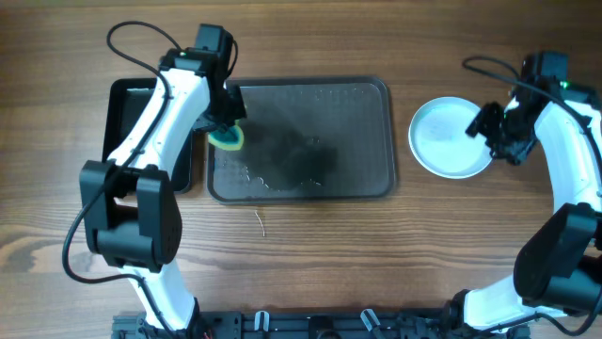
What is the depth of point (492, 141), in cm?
74.3
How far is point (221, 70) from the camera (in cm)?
63.6
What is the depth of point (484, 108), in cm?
77.4
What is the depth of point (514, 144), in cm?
71.6
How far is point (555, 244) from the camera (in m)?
0.437
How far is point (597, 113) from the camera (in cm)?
54.0
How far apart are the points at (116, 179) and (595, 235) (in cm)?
53.5
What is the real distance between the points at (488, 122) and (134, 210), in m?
0.591
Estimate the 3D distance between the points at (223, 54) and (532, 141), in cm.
54.8
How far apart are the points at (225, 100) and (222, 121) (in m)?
0.059
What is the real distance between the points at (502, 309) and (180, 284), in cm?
45.3
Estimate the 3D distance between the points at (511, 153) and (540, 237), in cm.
30.5
